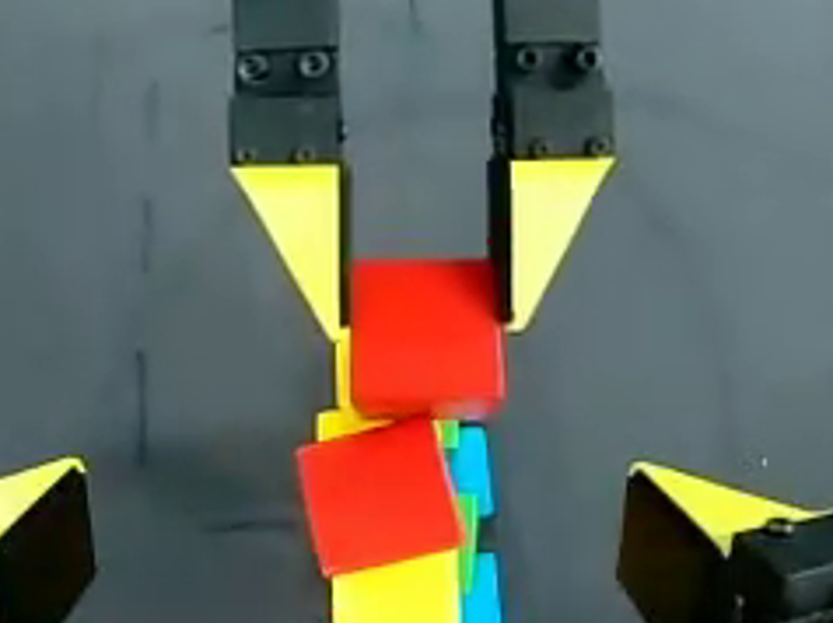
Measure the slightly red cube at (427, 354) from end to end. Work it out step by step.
Real span ~ 3.3 cm
Opposite edges: (427, 260), (427, 414)
Span in pixels = 414 - 260 = 154 px
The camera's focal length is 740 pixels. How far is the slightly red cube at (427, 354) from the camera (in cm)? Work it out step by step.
Distance from the camera = focal length * real span / span in pixels = 740 * 3.3 / 154 = 15.9 cm
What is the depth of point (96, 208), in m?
0.326
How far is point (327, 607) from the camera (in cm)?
24.0
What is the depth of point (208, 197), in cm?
32.1
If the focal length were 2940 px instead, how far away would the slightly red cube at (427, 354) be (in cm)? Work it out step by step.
Distance from the camera = focal length * real span / span in pixels = 2940 * 3.3 / 154 = 63.0 cm
